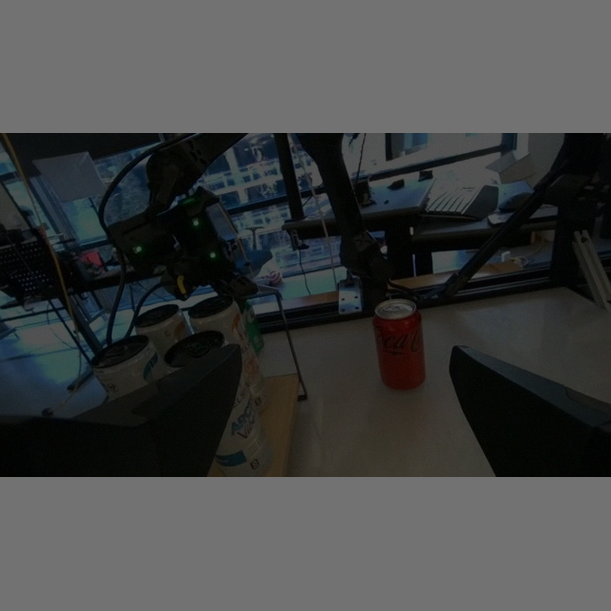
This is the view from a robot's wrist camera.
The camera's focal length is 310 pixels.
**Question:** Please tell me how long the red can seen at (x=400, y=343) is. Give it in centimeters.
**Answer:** 12.8

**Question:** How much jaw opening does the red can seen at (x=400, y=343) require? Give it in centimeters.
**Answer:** 6.2

